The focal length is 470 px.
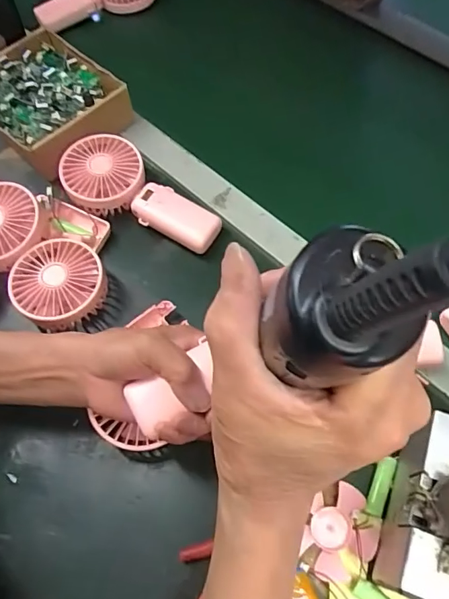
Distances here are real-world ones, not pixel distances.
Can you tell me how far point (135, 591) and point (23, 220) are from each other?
351 millimetres

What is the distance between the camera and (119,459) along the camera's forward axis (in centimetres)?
41.2

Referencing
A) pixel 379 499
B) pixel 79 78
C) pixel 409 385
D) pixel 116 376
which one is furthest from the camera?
pixel 79 78

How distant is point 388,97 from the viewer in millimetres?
664

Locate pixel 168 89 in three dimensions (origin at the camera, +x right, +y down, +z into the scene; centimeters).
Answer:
(-9.6, -35.9, 79.6)

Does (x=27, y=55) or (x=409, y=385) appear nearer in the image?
(x=409, y=385)

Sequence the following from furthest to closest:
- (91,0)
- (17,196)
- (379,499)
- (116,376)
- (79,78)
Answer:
(91,0)
(79,78)
(17,196)
(379,499)
(116,376)

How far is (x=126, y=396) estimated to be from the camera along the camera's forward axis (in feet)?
1.110

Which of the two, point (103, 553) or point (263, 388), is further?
point (103, 553)

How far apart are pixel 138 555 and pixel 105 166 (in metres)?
0.369

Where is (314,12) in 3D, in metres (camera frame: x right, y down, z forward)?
(0.132, -0.423, 0.687)

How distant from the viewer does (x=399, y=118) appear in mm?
690

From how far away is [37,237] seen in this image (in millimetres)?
457

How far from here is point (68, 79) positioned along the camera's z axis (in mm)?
559

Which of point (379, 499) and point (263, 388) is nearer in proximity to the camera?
point (263, 388)

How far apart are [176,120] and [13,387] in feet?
2.028

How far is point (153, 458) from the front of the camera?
0.410 m

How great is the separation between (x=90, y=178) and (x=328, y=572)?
1.419 feet

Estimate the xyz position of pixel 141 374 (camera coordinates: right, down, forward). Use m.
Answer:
(-0.060, 0.054, 0.336)

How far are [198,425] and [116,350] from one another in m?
0.078

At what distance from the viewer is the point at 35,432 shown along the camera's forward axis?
41.7 centimetres

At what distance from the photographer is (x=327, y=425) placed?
0.532ft

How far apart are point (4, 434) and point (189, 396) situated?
8.03 inches
